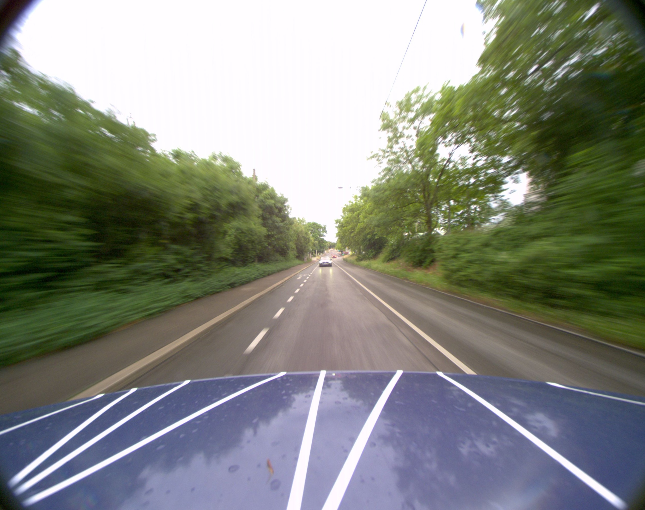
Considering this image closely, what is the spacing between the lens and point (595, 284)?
15.1 ft

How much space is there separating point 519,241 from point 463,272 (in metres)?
2.15

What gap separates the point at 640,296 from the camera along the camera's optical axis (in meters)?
4.25

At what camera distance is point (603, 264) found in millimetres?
4685

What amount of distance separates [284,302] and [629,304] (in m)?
8.31

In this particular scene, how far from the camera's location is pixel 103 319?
14.0 ft

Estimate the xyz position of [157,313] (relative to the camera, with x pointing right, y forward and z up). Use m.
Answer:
(-3.95, 5.36, -1.31)

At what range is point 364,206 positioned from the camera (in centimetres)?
3547

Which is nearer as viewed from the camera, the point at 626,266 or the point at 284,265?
the point at 626,266

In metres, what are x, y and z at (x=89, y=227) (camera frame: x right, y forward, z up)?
(-5.37, 5.20, 0.70)

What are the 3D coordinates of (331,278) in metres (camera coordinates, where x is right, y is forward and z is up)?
(0.53, 16.36, -1.47)

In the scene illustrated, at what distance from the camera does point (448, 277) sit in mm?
10248

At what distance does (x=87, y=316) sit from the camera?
3.70 metres

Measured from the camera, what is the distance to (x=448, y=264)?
10.3m

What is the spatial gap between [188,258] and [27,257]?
395 centimetres

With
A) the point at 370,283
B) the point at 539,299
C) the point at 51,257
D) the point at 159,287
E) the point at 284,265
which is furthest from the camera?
the point at 284,265

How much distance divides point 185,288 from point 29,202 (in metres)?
3.78

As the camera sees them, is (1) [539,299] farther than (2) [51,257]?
Yes

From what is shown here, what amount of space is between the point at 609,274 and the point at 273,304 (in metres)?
8.10

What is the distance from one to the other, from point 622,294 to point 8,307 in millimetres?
10623

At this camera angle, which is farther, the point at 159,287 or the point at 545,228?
the point at 545,228

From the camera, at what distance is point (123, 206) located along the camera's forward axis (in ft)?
19.0

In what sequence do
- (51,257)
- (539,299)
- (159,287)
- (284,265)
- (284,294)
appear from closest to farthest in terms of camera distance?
(51,257) < (539,299) < (159,287) < (284,294) < (284,265)
